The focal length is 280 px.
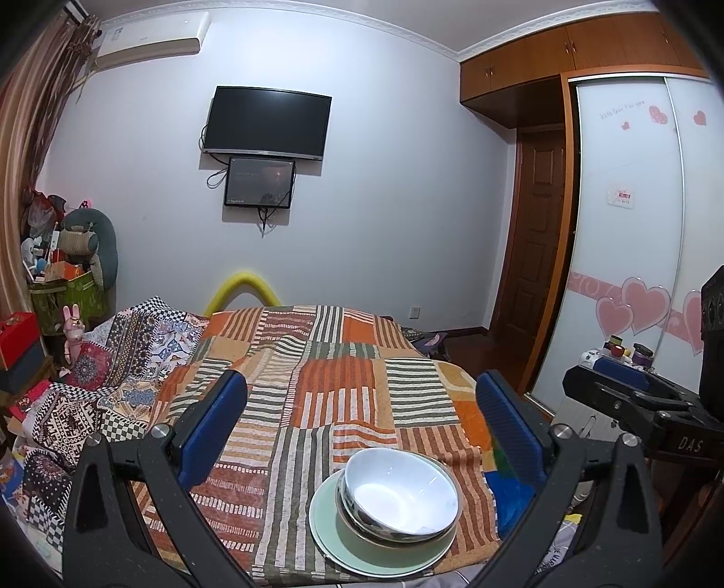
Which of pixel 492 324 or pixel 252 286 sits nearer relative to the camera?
pixel 252 286

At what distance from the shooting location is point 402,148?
1.741m

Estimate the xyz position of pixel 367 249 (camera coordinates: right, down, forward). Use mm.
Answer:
(32, -287, 1867)

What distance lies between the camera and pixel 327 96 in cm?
139.0

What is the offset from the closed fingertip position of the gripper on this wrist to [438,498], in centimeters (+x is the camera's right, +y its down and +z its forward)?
(9.5, 22.3, 13.6)

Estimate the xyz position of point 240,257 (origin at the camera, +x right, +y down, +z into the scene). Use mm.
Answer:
(-740, -213, 1560)

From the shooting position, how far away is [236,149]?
130.2 cm

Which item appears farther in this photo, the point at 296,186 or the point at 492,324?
the point at 492,324

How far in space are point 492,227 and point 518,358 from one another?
3.858ft

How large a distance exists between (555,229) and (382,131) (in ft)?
4.858

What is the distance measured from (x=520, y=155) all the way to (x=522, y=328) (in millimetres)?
1538

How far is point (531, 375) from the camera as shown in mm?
1338

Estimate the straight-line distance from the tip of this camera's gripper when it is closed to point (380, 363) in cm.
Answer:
55.5

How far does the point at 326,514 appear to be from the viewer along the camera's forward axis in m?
0.271

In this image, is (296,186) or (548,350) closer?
(548,350)

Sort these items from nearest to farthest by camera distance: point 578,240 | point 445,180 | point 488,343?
point 578,240
point 445,180
point 488,343

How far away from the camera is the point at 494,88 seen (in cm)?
141.4

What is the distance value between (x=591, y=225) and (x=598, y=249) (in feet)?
0.429

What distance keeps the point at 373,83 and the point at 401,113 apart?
29.6 centimetres

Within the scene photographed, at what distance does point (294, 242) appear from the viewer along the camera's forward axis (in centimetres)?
166.6

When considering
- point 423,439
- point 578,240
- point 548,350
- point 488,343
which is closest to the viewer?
point 423,439

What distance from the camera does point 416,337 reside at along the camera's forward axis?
1780 mm

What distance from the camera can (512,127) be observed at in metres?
1.973

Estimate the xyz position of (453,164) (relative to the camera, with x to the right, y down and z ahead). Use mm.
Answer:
(702, -992, 1924)

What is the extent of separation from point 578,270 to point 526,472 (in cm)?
150.4

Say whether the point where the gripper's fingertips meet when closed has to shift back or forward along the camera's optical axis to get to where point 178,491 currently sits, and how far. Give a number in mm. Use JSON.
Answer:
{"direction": "back", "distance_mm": 86}

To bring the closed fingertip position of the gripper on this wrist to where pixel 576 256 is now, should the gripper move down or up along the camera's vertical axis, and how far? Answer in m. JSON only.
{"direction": "up", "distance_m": 0.223}
